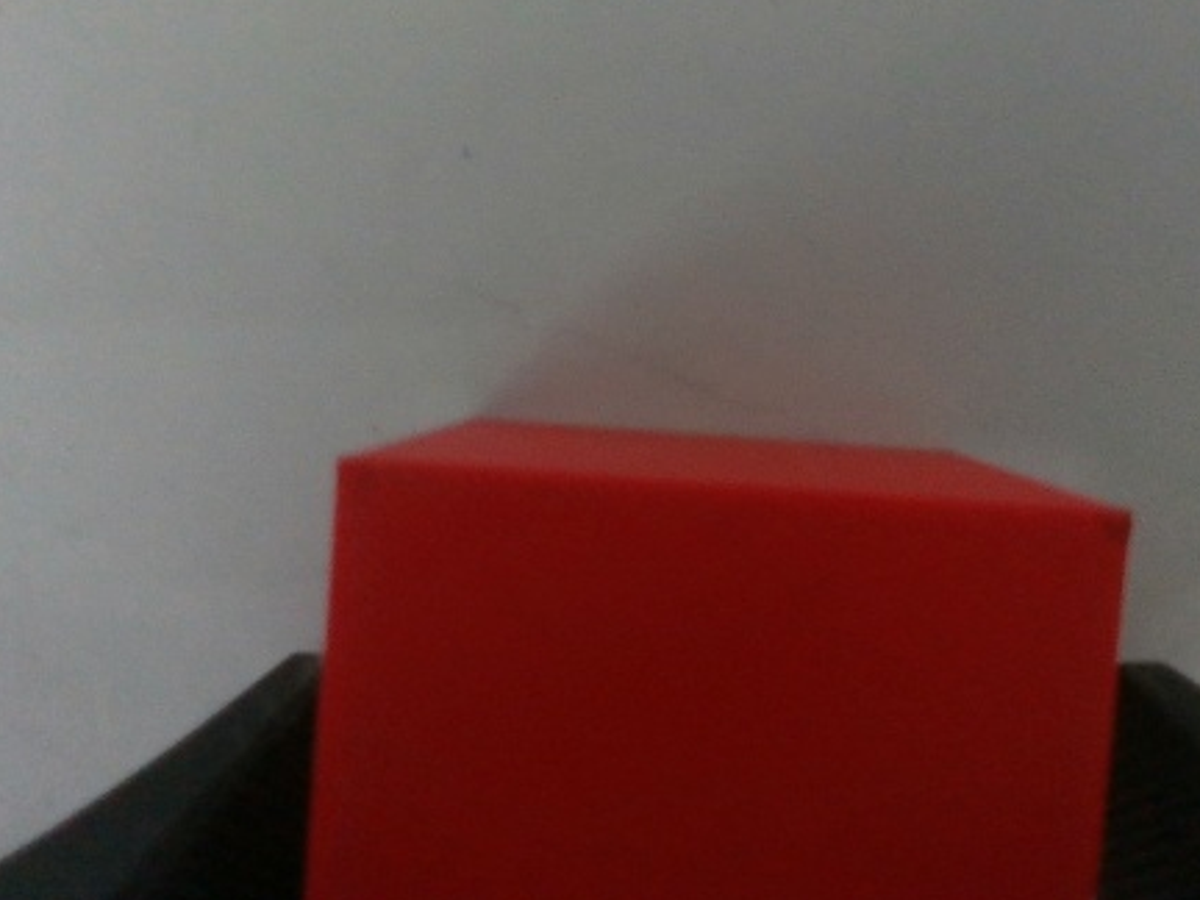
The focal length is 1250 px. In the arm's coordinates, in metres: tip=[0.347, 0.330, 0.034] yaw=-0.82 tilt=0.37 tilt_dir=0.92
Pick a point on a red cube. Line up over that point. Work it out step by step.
Red cube: at (720, 668)
Spot straight below the gripper: (723, 748)
Offset right in the image ≈ 0.000 m
Offset up in the image ≈ 0.012 m
Image right, in the arm's axes = (cos(yaw), sin(yaw)) = (cos(-0.82), sin(-0.82)) = (0.682, -0.731)
Image up, in the arm's axes = (-sin(yaw), cos(yaw)) = (0.731, 0.682)
Move = offset right × image right + offset up × image up = 0.000 × (0.682, -0.731) + 0.012 × (0.731, 0.682) = (0.009, 0.008) m
Goal = tip + move = (0.347, 0.330) + (0.009, 0.008) = (0.356, 0.338) m
Distance to move = √(0.009² + 0.008²) = 0.012 m
Already lined up (within 0.02 m)? 0.012 < 0.02, so yes
